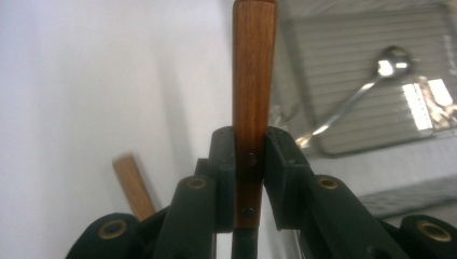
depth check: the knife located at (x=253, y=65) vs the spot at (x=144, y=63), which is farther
The spot at (x=144, y=63) is the more distant one.

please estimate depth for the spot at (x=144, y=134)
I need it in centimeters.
It's about 20.3 cm away.

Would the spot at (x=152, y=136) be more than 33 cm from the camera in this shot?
No

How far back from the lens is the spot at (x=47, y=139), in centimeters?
It's roughly 19.1 cm from the lens.

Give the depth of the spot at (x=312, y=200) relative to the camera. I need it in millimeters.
Close to 64 mm.

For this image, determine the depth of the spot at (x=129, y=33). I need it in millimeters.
Roughly 221 mm from the viewpoint.

